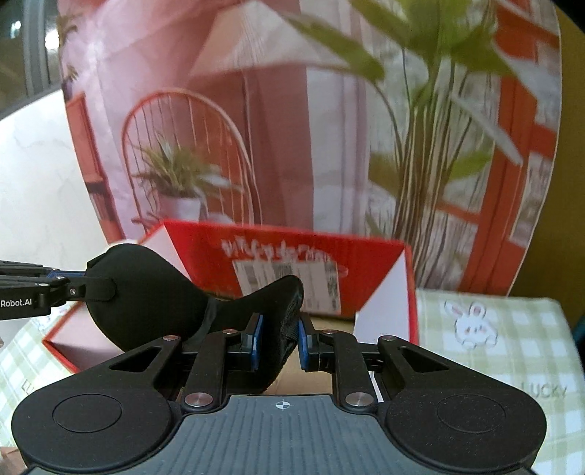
Question: Out of the point at (x=415, y=316) and the point at (x=304, y=281), which one is the farther away?
Answer: The point at (x=304, y=281).

Question: Does the point at (x=389, y=107) or the point at (x=165, y=170) sit farther from the camera?
Answer: The point at (x=165, y=170).

Question: what is distance of the point at (x=458, y=228) to the camera
A rough figure will do.
Answer: Roughly 35 cm.

Question: What distance separates the point at (x=262, y=98) from the camera? A rough figure will do.
Answer: Roughly 39 cm.

Question: dist the point at (x=165, y=170) to the point at (x=458, y=228)? A rough figure will do.
Answer: Roughly 60 cm.

Question: Camera-to-point at (x=463, y=262) range? A rough figure will do.
Answer: Roughly 38 cm.

